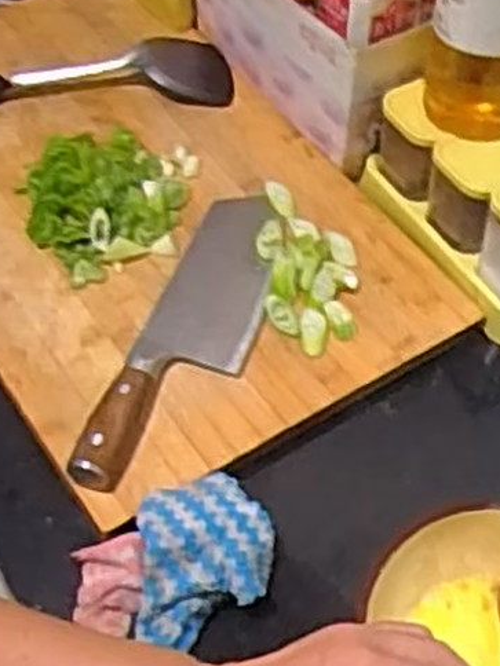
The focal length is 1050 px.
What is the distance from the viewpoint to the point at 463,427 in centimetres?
91.5

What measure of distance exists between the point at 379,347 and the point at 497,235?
11.8 centimetres

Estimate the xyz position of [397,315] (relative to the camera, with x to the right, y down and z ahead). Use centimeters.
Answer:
(11.1, -1.3, 78.8)

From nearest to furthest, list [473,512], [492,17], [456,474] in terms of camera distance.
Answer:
[473,512] → [492,17] → [456,474]

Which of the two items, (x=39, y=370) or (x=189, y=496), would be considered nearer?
(x=189, y=496)

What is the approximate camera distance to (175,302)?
772mm

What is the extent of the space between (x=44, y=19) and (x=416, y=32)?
1.264ft

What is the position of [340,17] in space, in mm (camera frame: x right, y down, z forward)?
(69, -240, 794)

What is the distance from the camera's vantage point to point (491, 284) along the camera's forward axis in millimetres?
787

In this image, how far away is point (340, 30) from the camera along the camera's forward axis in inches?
31.75

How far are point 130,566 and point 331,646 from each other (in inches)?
9.78

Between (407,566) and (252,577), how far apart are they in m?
0.098

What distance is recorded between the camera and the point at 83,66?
92.4 centimetres

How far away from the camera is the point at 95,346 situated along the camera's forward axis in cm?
77.5

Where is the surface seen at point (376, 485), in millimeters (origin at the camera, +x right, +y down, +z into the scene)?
(112, 134, 921)

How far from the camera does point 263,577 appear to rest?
65.9cm

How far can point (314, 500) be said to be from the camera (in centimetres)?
92.6

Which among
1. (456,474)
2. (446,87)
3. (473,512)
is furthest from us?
(456,474)

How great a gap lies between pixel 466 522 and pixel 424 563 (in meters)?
0.038

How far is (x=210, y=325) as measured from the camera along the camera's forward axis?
2.476 ft

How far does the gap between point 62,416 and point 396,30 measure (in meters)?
0.384

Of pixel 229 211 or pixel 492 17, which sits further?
pixel 229 211

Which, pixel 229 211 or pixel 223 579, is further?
pixel 229 211
